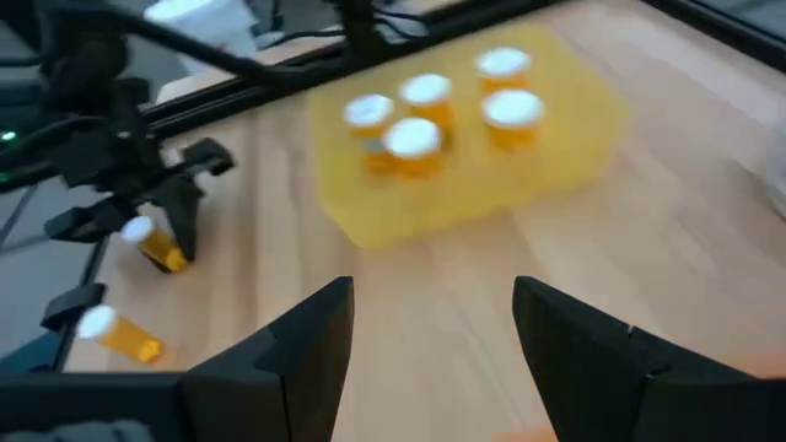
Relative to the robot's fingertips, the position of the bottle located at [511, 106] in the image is higher.
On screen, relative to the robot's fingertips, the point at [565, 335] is lower.
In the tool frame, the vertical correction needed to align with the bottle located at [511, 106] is 1.2 in up.
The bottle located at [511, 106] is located 10.5 in from the end effector's fingertips.
